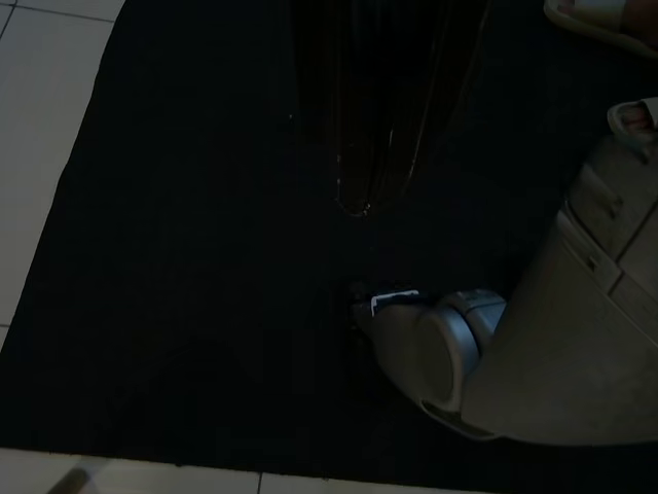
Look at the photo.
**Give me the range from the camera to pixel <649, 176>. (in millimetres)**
125

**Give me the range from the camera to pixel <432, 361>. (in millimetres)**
293

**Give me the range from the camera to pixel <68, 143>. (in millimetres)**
702

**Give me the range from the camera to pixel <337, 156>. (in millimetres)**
80

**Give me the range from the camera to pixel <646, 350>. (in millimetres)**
144

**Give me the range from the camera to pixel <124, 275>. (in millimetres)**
639

